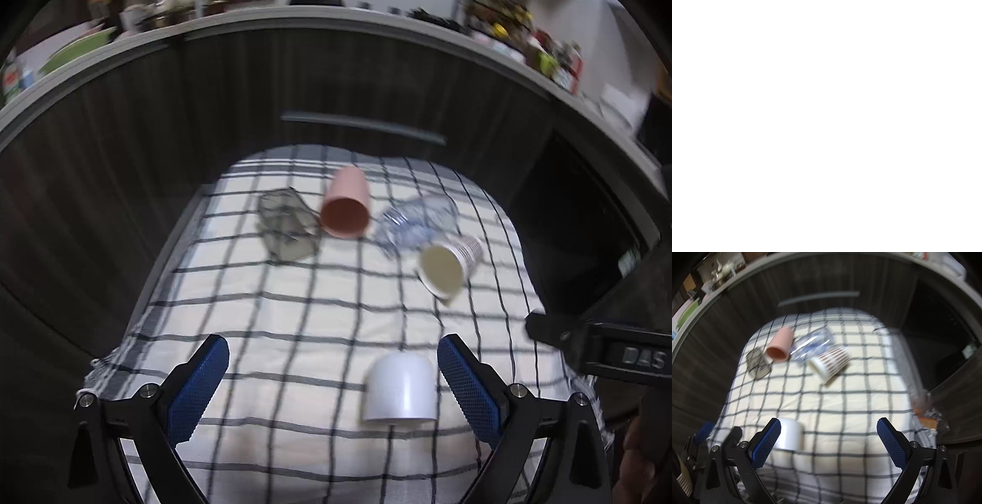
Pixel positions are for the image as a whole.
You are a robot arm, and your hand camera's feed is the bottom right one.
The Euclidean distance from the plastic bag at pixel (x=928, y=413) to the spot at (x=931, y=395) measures 10.1 centimeters.
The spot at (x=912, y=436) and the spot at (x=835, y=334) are 37.3 centimeters apart.
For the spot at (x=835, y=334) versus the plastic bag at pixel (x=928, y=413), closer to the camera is the spot at (x=835, y=334).
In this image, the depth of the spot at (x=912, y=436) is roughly 20.7 centimeters.
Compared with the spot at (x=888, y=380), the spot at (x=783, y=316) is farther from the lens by 48.4 centimeters.
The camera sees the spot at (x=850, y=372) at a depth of 30.5 centimeters.
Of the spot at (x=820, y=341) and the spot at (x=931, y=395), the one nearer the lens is the spot at (x=820, y=341).
